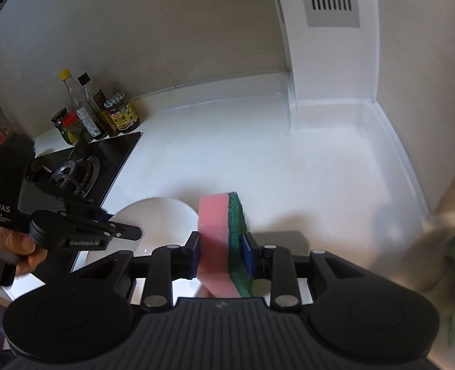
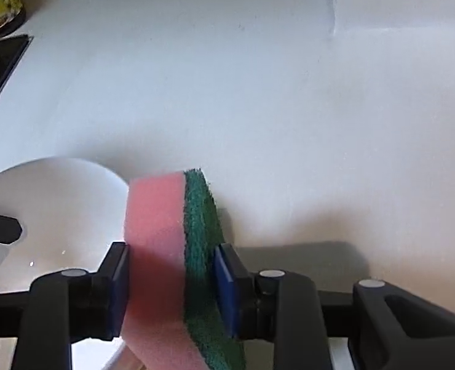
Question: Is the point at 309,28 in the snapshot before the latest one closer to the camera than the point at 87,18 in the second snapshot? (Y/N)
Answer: Y

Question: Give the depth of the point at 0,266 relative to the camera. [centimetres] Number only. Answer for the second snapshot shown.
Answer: 27

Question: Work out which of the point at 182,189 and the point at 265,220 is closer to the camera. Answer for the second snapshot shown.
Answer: point at 182,189

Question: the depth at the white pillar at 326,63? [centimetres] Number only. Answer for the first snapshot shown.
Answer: 29

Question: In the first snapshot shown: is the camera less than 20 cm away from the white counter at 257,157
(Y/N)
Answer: N

